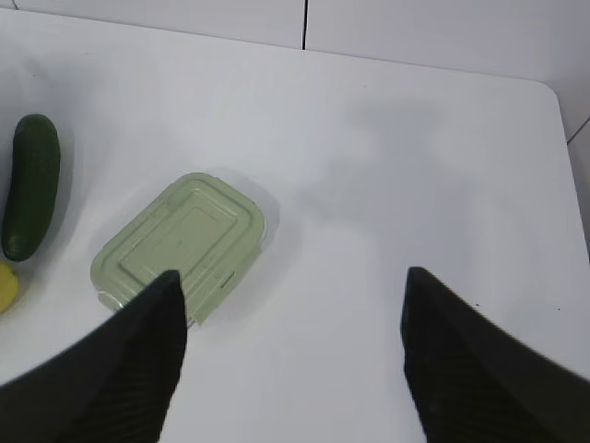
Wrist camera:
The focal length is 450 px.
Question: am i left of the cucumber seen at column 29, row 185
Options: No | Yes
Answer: No

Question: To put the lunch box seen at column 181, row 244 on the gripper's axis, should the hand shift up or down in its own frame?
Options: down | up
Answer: down

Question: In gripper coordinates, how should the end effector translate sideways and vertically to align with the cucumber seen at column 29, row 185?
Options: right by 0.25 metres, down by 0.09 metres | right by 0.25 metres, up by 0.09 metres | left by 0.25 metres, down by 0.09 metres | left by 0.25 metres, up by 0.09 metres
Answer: left by 0.25 metres, down by 0.09 metres

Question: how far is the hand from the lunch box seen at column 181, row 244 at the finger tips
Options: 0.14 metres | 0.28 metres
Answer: 0.28 metres

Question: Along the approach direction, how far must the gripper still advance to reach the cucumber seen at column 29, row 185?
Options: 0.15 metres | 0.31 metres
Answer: 0.31 metres

